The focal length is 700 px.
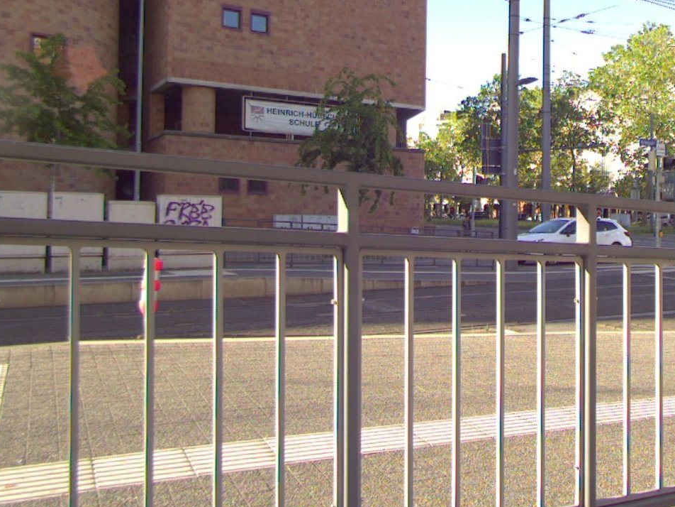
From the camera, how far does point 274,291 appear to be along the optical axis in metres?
11.8

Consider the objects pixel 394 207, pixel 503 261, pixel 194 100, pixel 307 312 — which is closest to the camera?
pixel 307 312

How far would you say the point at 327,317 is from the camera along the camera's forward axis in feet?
29.0

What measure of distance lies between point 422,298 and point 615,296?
309 centimetres

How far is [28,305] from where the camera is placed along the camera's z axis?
1027cm

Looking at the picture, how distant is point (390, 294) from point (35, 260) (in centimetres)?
624

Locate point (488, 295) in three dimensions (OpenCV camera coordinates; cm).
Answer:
(245, 65, 1111)

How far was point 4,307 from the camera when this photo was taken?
33.2ft

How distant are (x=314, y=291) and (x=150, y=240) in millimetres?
4019

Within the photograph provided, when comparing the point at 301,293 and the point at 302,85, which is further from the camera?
the point at 302,85

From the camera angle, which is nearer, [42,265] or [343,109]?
[42,265]

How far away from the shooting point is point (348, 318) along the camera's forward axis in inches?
354

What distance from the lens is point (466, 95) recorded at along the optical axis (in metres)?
69.7

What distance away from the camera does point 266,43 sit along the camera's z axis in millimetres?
30608

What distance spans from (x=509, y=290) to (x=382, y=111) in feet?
53.6

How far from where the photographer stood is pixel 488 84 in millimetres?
68876

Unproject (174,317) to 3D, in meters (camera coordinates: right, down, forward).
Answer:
(-1.97, 0.74, 9.19)

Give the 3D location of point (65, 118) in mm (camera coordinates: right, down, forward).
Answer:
(-8240, -4056, 22977)

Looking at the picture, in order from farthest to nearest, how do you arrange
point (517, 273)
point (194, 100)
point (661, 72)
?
point (661, 72) > point (194, 100) > point (517, 273)

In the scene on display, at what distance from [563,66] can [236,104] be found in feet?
115

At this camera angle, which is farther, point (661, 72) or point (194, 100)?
point (661, 72)

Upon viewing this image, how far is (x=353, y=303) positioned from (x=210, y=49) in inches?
861

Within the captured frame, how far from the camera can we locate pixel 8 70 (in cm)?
2185
